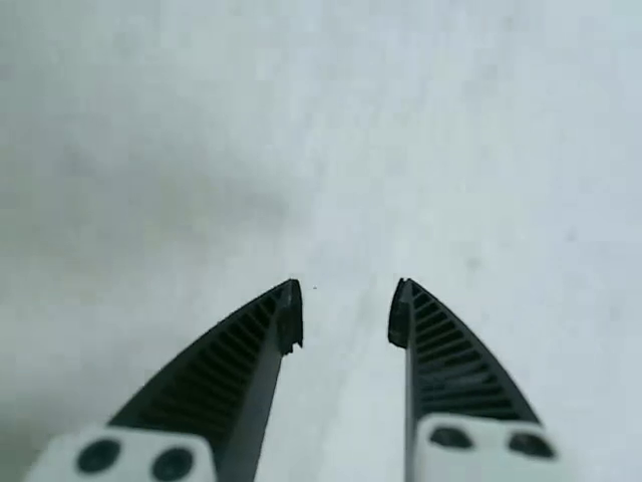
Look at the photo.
depth from camera for the surface at (x=29, y=173)
(Unit: centimeters) Use a full sentence. The depth of the surface at (x=29, y=173) is 14.3 cm.
How far away from the viewer does the surface at (x=461, y=219) sit, in centimeters? Use a full sentence. From the lens, the surface at (x=461, y=219) is about 18.3 cm away.
Work out how far the surface at (x=221, y=206) is from the camera's viewpoint. (Unit: centimeters) Use a full sentence. In this image, the depth of the surface at (x=221, y=206) is roughly 15.8 cm.
